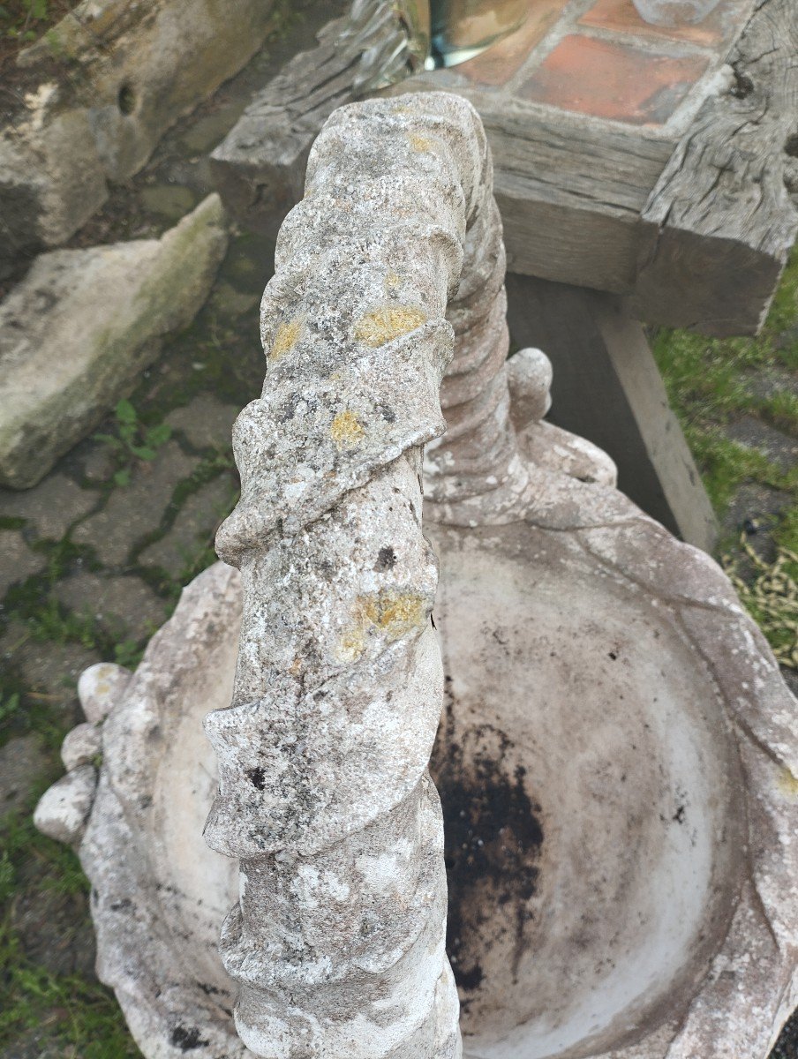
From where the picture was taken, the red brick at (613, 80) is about 162.6cm away.
